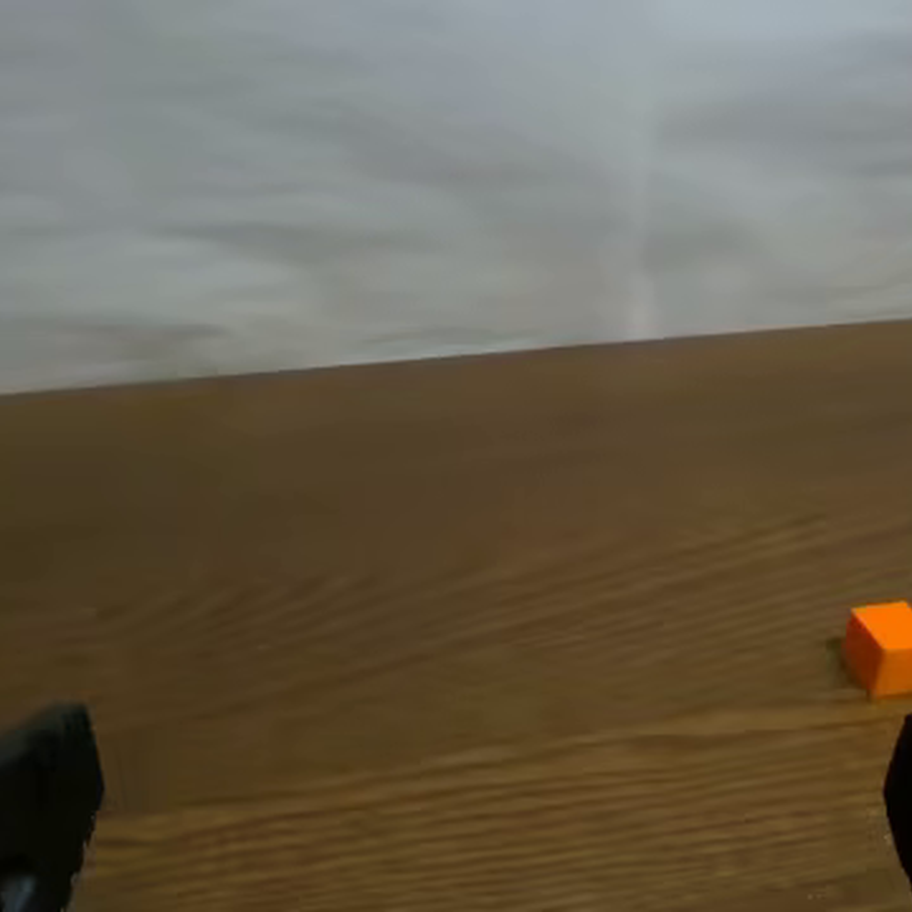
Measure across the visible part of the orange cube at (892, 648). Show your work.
Actual span ≈ 3.6 cm
Edge pixels: (886, 603), (899, 693)
Apparent span = √((899 − 886)² + (693 − 603)²) = 91 px
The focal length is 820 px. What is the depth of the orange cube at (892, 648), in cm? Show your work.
Depth = focal length × actual span / apparent span = 820 × 3.6 / 91 = 32.4 cm
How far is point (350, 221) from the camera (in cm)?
59.0
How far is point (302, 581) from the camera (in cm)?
40.4
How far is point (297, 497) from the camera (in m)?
0.470
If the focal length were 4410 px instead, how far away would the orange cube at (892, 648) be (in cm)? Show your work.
Depth = focal length × actual span / apparent span = 4410 × 3.6 / 91 = 174.5 cm
